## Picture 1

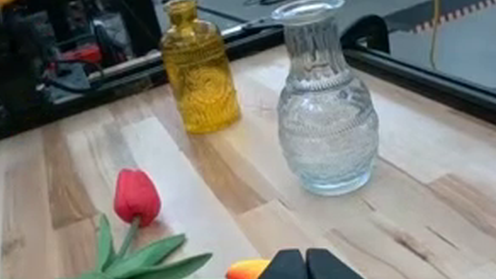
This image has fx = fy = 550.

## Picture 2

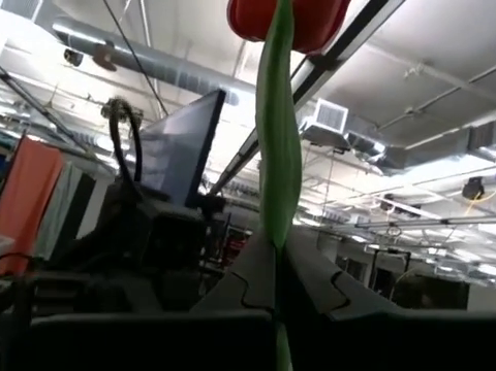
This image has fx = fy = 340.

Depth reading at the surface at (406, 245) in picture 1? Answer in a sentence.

From the look of it, the surface at (406, 245) in picture 1 is 335 millimetres from the camera.

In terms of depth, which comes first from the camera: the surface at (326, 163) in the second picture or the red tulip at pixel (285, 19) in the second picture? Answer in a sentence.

Out of the surface at (326, 163) in the second picture and the red tulip at pixel (285, 19) in the second picture, closest to the camera is the red tulip at pixel (285, 19) in the second picture.

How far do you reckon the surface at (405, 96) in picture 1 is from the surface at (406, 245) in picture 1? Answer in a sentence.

The distance of the surface at (405, 96) in picture 1 from the surface at (406, 245) in picture 1 is about 239 millimetres.

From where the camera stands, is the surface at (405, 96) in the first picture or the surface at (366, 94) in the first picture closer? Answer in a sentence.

Weighing the surface at (405, 96) in the first picture against the surface at (366, 94) in the first picture for camera distance, the nearer is the surface at (366, 94) in the first picture.

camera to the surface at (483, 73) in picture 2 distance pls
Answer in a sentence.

The surface at (483, 73) in picture 2 lies at roughly 2811 millimetres from the camera.

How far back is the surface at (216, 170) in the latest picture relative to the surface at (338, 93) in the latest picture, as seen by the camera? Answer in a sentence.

Seen from the camera, the surface at (216, 170) in the latest picture lies further off than the surface at (338, 93) in the latest picture by about 1313 millimetres.

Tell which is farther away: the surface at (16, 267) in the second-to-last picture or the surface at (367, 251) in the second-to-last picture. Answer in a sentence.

Between the surface at (367, 251) in the second-to-last picture and the surface at (16, 267) in the second-to-last picture, the one that lies farther from the camera is the surface at (16, 267) in the second-to-last picture.

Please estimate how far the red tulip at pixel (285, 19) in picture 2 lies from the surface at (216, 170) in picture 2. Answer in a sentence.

From the red tulip at pixel (285, 19) in picture 2 to the surface at (216, 170) in picture 2 it is 4848 millimetres.

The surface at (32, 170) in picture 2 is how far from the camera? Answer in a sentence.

The range from the camera to the surface at (32, 170) in picture 2 is 3594 millimetres.

